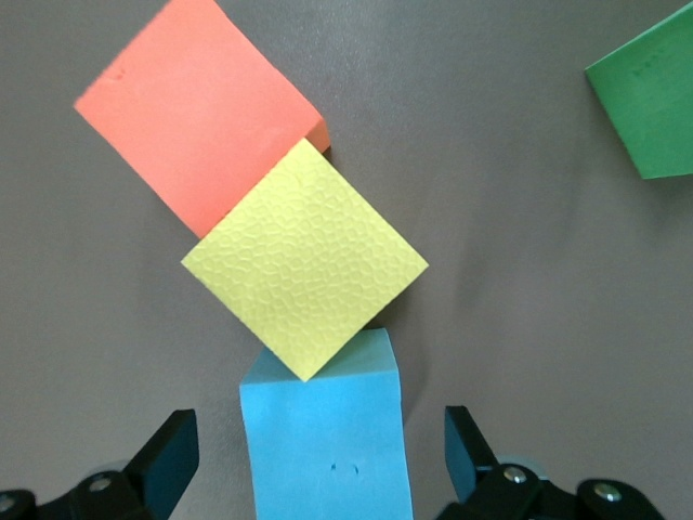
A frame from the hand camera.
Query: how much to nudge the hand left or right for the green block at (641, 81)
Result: Right 13.1 cm
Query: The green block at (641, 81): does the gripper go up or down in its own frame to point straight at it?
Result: Up
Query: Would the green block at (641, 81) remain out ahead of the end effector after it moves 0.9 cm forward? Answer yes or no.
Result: Yes
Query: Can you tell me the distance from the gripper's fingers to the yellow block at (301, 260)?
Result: Around 6.3 cm
